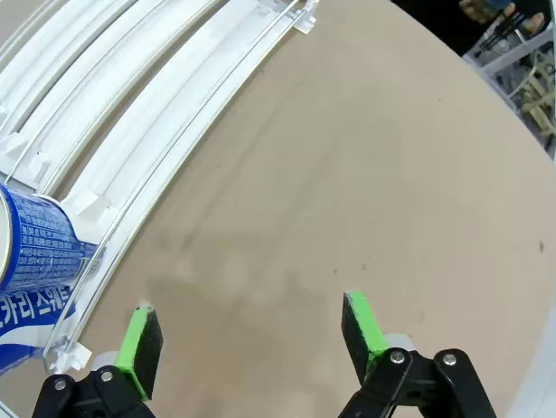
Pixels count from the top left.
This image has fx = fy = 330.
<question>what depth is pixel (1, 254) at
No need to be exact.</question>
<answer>4 in.</answer>
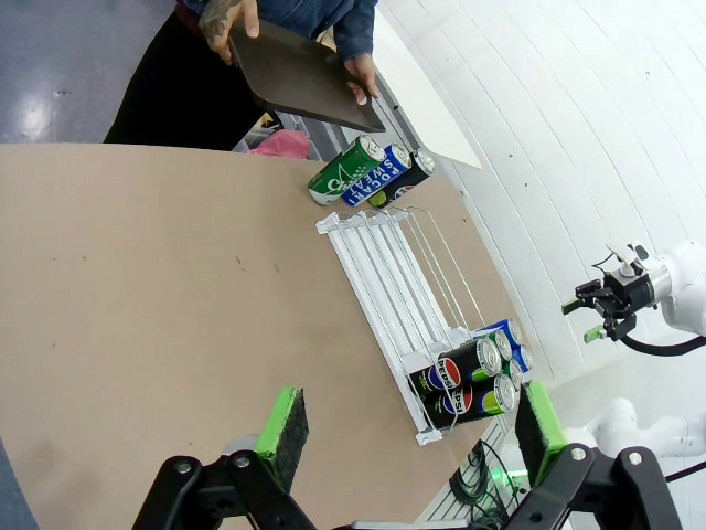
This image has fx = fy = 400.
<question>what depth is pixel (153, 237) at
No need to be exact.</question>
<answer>16 in.</answer>
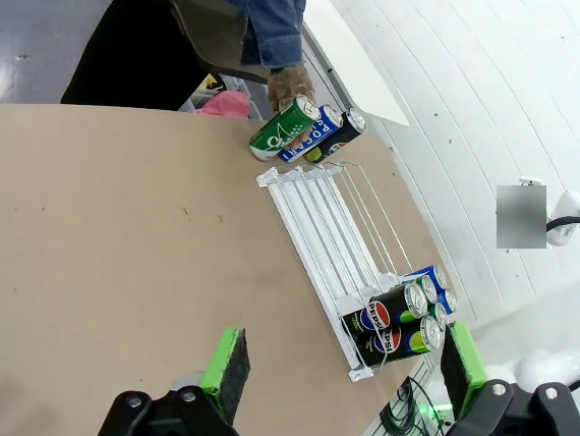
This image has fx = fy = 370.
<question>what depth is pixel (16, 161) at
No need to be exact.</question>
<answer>13 in.</answer>
